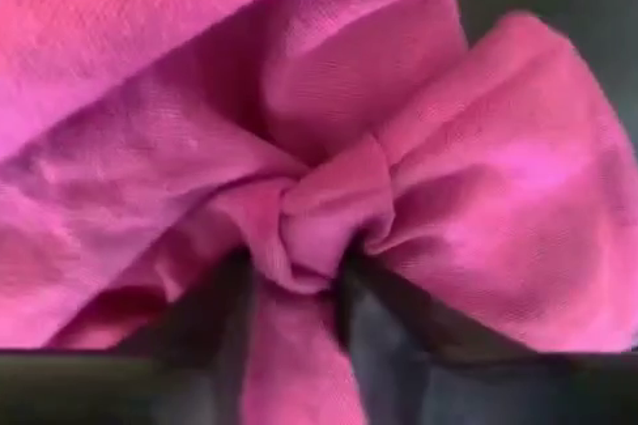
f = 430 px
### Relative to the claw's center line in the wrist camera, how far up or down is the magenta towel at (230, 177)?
2.7 cm up

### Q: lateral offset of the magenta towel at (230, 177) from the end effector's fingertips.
1.6 cm left

